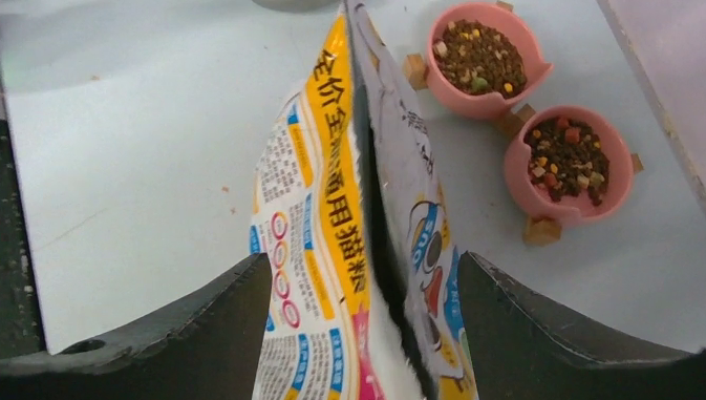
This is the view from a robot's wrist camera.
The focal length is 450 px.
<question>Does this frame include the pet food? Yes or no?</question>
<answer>Yes</answer>
